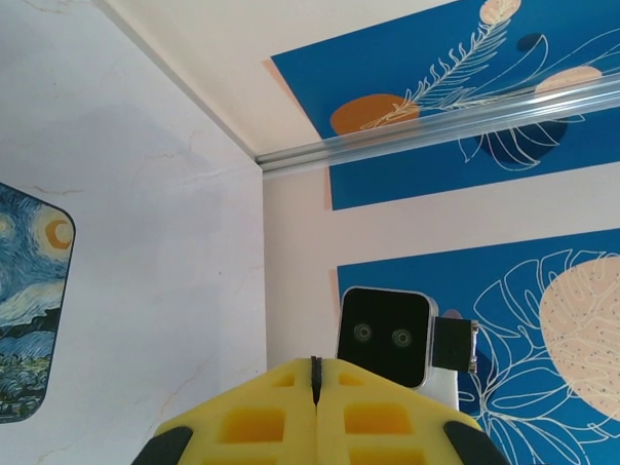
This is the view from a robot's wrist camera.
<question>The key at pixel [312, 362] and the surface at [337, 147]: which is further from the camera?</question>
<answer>the surface at [337, 147]</answer>
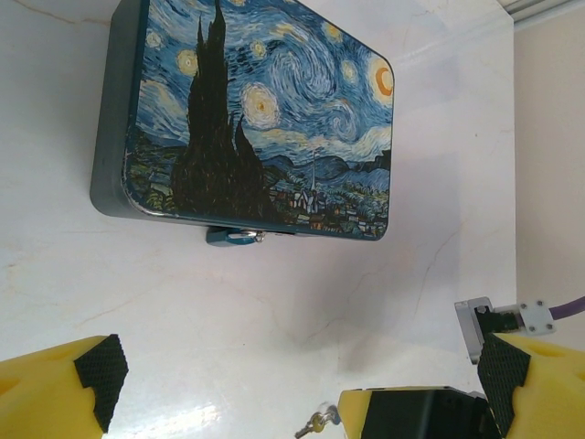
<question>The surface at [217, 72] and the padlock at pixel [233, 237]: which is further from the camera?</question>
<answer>the padlock at pixel [233, 237]</answer>
